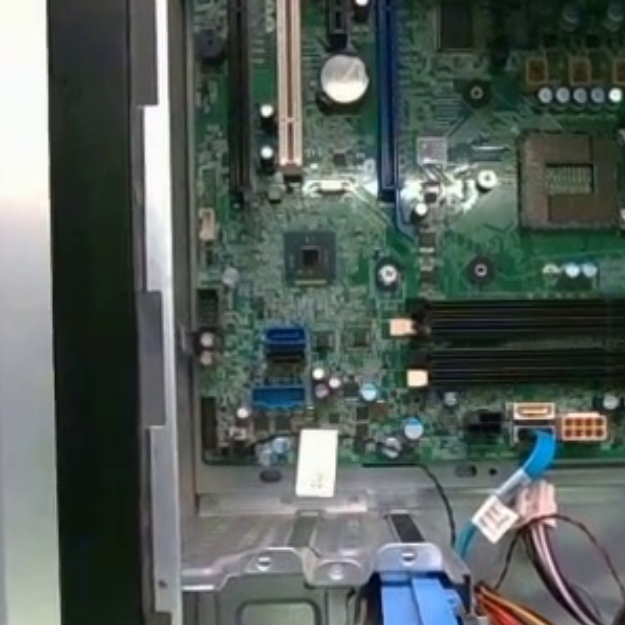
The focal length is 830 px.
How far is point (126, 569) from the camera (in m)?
0.192
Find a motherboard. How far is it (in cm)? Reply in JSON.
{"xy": [433, 284], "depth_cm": 35.0}
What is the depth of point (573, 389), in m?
0.349
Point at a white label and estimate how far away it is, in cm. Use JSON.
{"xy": [315, 472], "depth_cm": 28.9}
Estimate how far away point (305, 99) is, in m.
0.346
